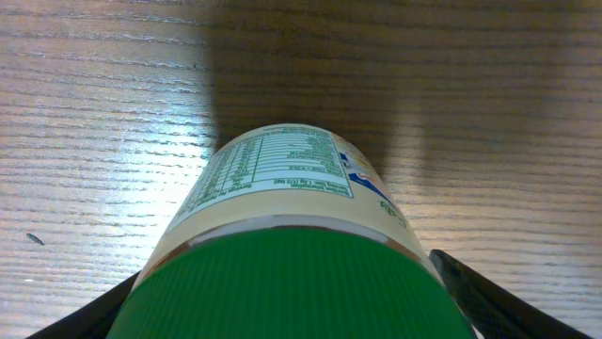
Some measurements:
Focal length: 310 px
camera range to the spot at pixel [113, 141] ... 10.5 centimeters
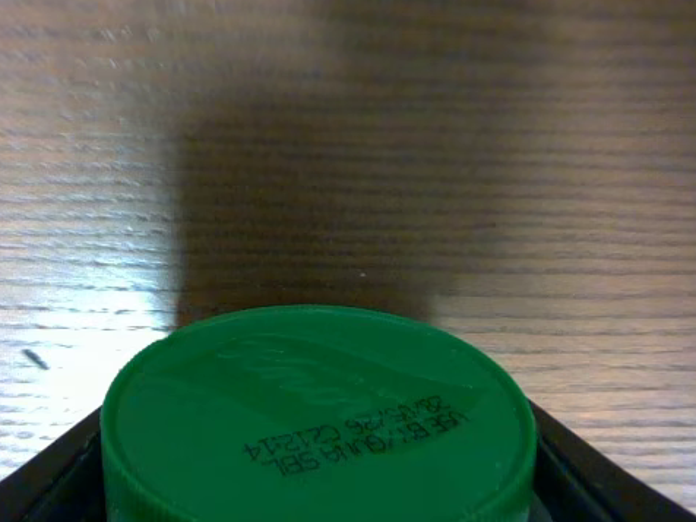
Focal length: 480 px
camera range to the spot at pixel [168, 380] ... 7.4 centimeters
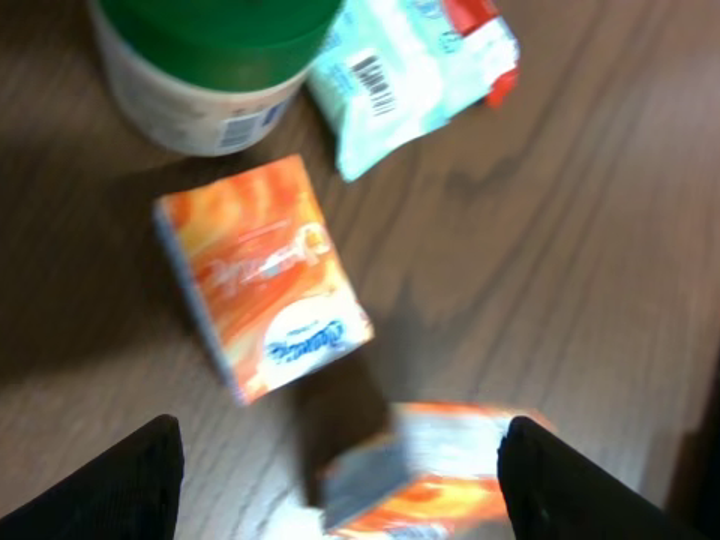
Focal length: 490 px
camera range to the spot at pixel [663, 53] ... 29.5 centimeters
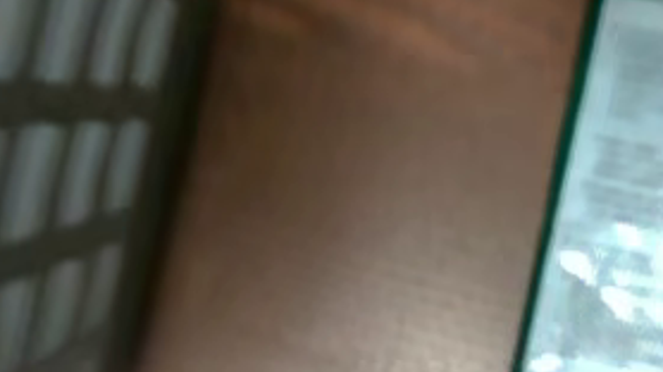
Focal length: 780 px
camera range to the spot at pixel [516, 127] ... 25.2 centimeters
